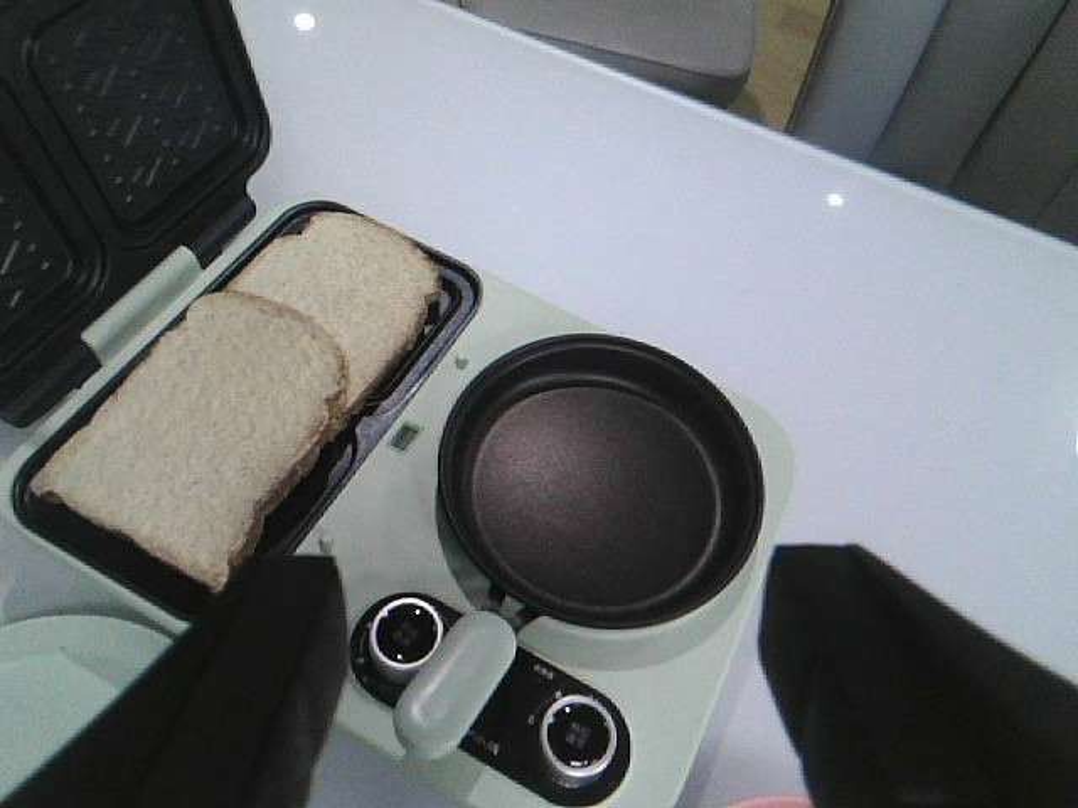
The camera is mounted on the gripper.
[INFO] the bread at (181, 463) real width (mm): 130
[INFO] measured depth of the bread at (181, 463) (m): 0.386
